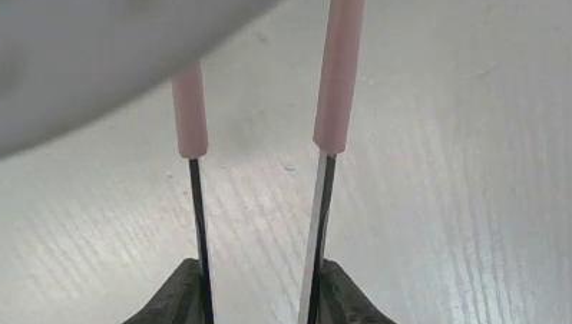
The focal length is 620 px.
- Depth to point 535,73, please. Answer in centimetres.
= 18.6
- Please tell me the depth of point 422,106 as seen from the camera. Answer in centimetres.
= 18.8
- From point 422,106, how far is point 191,63 (centimetres)?
= 6.9
- What depth does the camera see point 191,63 at (centimetres)?
= 17.6
- is point 496,103 nearer to camera compared to point 538,250
True or false?
= True
